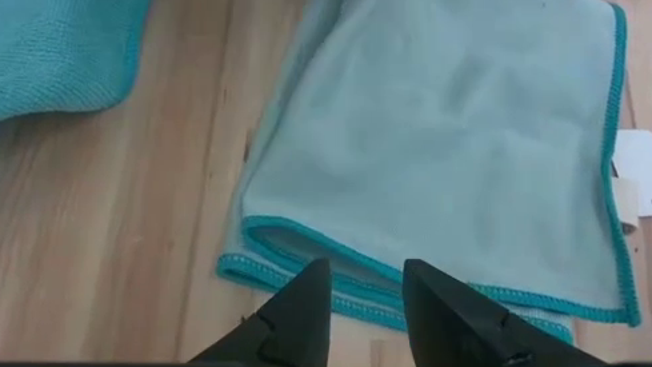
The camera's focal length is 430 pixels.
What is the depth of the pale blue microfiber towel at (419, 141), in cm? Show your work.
Real size ≈ 18.0 cm
Edges: (271, 102), (609, 191)
Apparent size = √((609 - 271)² + (191 - 102)²) = 350 px
Depth = focal length · real size / apparent size = 430 · 18.0 / 350 = 22.1 cm
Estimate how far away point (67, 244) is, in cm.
16.6
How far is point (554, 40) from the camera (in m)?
0.247
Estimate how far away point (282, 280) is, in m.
0.177
